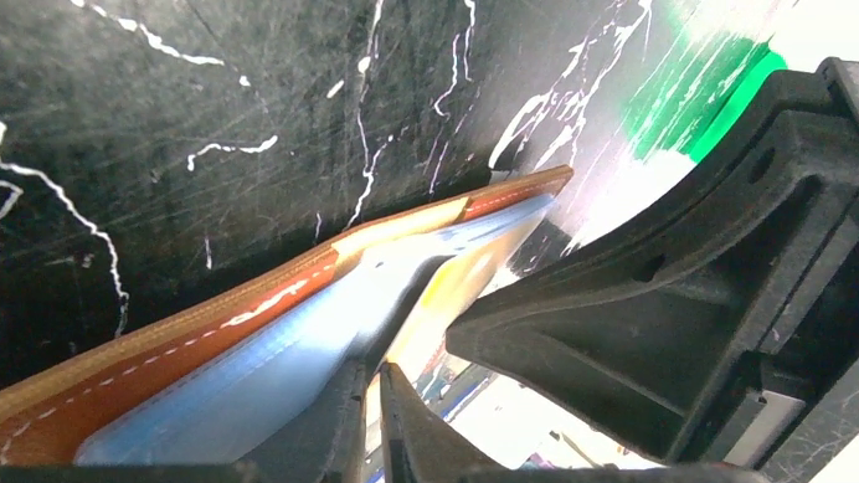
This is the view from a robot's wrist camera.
[request] Which way, and how far, should the hand shift sideways to be centered on the leather at column 27, row 425? Report lengths in centimeters. A rough figure will do.
[reply] left: 4cm
[request] The leather at column 27, row 425 is how far from the camera? Report lengths in centimeters. A rough figure will do.
[reply] about 7cm
